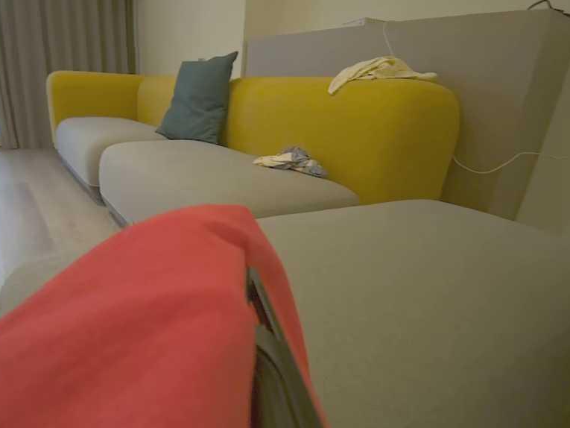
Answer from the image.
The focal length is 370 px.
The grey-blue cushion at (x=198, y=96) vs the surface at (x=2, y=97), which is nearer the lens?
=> The grey-blue cushion at (x=198, y=96).
